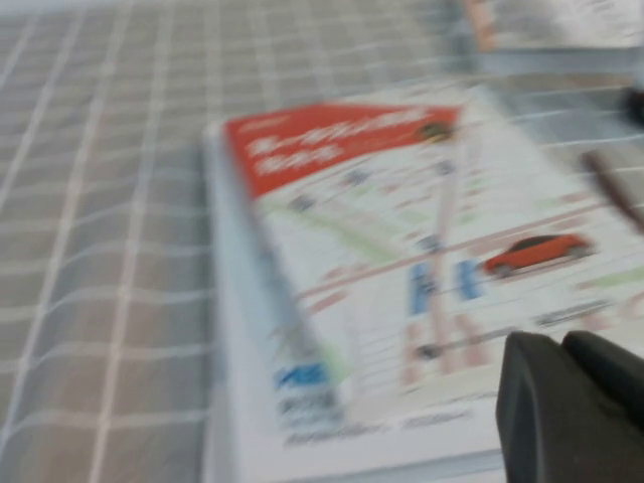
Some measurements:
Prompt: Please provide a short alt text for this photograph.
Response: A blurry close-up of a flat, white printed item with a red band and a small red car picture, lying on a grid-patterned surface.

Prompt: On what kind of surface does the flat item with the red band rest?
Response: A grid-patterned surface

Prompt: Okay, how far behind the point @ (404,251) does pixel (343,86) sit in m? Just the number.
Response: 0.202

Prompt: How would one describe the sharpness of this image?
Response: Blurry, with little fine detail

